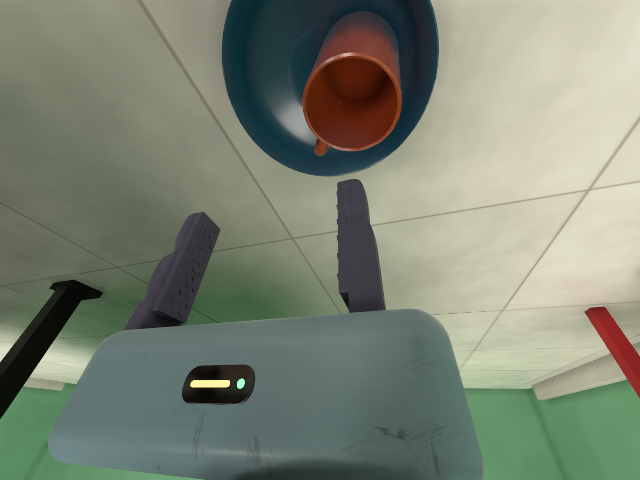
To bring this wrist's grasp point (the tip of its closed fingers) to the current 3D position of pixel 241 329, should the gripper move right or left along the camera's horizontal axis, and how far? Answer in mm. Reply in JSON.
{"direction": "left", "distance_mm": 30}

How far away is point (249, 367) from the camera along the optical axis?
5.6 cm

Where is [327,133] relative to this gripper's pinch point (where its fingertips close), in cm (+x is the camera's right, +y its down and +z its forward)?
(-0.2, -8.0, 11.5)

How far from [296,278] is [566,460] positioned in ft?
7.746

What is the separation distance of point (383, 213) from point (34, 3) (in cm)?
47.4

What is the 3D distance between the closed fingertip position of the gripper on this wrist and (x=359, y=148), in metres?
0.131

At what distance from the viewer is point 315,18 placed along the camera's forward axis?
22.5 centimetres

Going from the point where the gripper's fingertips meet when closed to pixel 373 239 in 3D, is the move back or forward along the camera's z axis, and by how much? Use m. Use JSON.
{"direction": "back", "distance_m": 0.032}

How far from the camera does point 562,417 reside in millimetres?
1565

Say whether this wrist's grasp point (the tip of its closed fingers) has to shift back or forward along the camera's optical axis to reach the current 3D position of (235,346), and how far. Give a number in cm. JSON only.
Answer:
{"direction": "back", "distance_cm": 5.5}

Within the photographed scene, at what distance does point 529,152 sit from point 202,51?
426mm

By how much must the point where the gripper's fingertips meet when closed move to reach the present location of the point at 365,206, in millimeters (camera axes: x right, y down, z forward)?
(9, 8, -18)

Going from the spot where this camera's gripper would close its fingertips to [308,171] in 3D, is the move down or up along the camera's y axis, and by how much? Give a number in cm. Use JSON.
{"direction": "up", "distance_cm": 6.7}

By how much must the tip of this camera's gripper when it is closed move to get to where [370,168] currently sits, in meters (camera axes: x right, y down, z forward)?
(0.066, -0.085, 0.246)

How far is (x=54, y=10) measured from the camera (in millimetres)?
235

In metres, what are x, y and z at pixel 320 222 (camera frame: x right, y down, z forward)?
(0.001, -0.034, 0.464)

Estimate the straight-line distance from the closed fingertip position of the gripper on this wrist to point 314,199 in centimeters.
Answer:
30.5

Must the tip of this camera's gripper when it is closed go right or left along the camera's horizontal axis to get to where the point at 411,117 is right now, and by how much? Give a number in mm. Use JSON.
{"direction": "right", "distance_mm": 89}

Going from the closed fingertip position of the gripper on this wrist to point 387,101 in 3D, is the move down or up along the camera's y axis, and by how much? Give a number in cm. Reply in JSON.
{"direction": "up", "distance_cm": 11.1}

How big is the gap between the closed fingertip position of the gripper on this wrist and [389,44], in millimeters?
159
